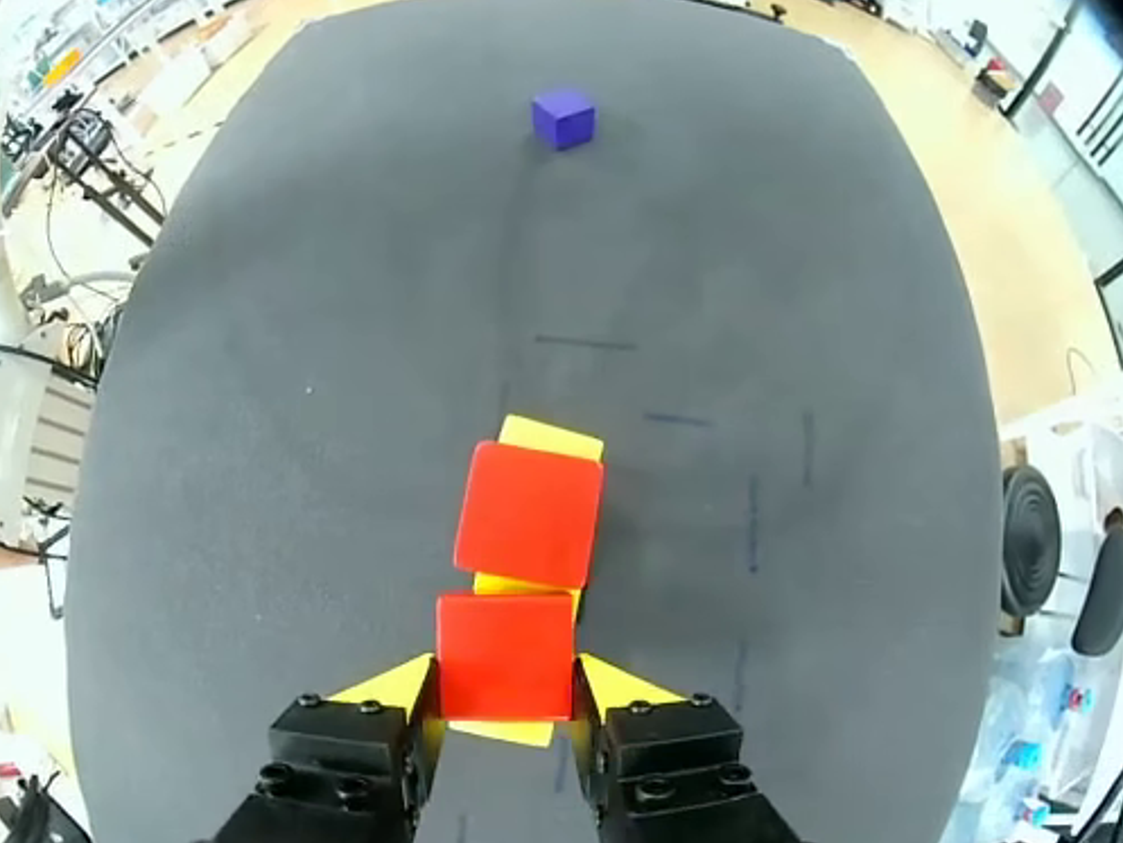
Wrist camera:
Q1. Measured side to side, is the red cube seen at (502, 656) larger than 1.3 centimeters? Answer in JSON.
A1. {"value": true}

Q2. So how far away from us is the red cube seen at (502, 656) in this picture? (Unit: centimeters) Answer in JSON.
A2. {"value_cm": 9.9}

